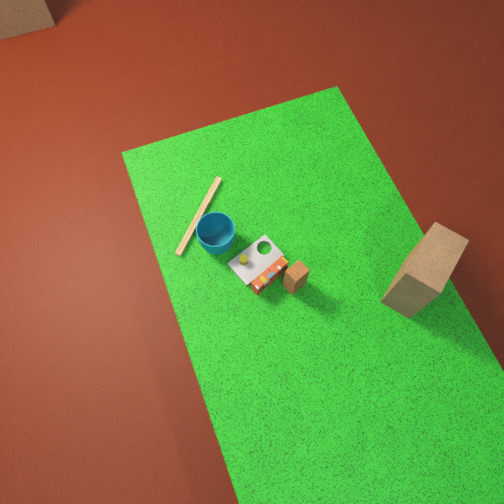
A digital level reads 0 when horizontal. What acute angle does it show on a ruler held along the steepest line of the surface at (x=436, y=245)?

0°

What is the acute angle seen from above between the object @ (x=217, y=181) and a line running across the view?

67°

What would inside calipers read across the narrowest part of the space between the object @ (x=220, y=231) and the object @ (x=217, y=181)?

0.8 in

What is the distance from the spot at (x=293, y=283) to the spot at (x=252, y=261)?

5.3 in

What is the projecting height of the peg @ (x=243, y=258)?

0.8 in

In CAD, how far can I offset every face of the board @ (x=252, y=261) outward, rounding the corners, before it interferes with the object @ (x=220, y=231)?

1.0 in

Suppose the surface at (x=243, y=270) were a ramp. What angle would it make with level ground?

1°

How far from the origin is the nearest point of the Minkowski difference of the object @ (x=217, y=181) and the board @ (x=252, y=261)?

4.4 in

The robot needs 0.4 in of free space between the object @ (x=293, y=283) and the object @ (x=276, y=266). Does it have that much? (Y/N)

Y

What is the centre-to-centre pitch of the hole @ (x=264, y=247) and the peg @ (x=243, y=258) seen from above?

2.4 in

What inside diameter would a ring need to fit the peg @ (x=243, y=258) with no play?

0.8 in

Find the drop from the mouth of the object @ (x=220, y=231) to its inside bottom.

2.3 in

